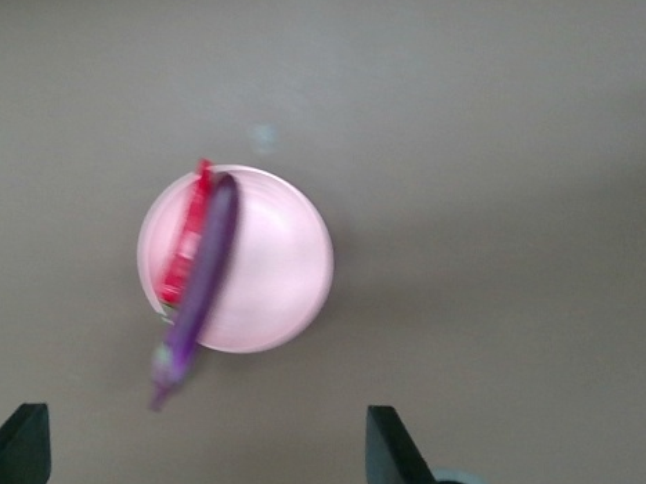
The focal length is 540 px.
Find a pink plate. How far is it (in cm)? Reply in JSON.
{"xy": [277, 284], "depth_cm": 57.3}
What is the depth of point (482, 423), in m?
0.578
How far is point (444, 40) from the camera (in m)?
0.539
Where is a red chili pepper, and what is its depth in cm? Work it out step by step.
Pixel: (173, 281)
Edge pixels: (165, 304), (211, 165)
Apparent size = √((211 - 165)² + (304 - 165)²) = 146 px
Actual size ≈ 15.5 cm
Depth = focal length · actual size / apparent size = 540 · 15.5 / 146 = 57.3 cm
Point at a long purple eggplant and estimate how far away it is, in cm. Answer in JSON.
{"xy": [173, 357], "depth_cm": 53.1}
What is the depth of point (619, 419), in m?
0.564
